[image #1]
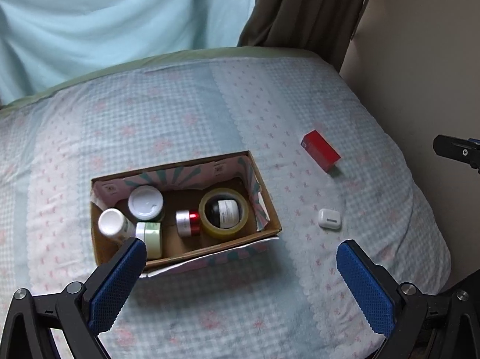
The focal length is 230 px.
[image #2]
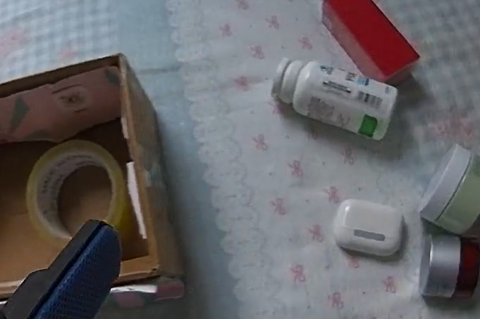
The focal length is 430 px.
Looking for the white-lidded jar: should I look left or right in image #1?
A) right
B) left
B) left
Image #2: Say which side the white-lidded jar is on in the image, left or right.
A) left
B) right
B) right
